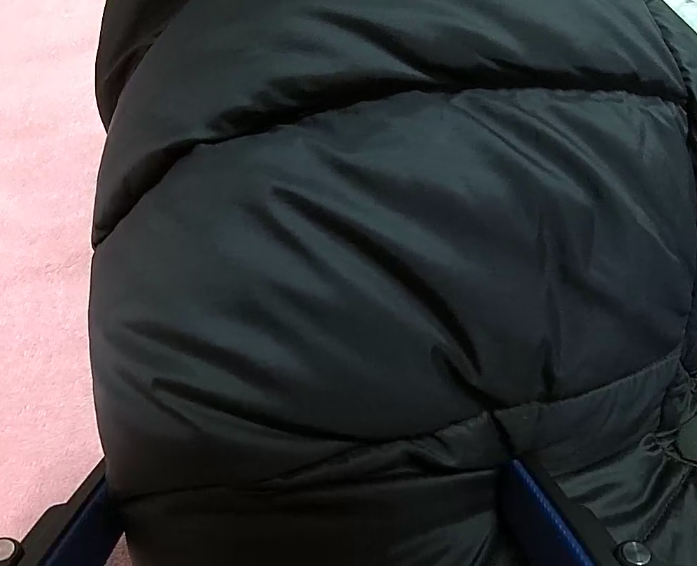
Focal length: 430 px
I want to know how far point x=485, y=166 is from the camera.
It's 0.08 meters away.

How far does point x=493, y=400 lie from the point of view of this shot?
Depth: 0.09 meters.

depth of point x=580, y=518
0.07 meters from the camera.

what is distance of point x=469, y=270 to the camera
Point x=469, y=270 sits about 0.08 meters away.

